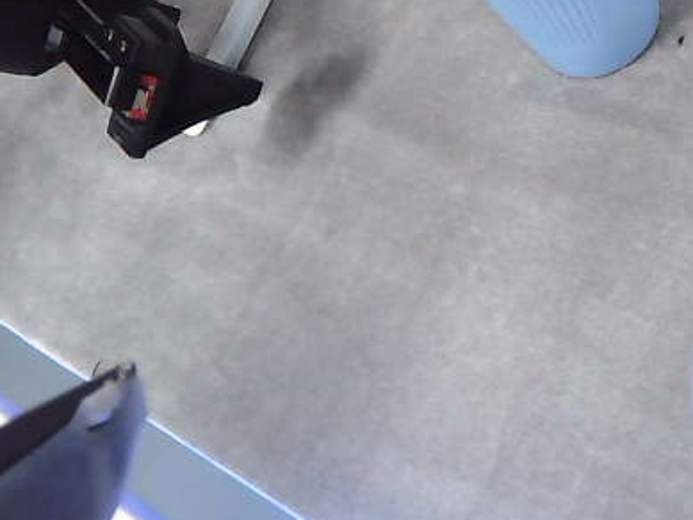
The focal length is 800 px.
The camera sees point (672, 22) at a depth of 33.2 centimeters.
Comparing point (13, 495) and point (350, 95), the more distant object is point (350, 95).
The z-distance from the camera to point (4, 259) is 49.7 centimeters.
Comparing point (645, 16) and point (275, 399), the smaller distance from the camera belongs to point (645, 16).
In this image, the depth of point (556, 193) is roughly 33.7 centimeters.
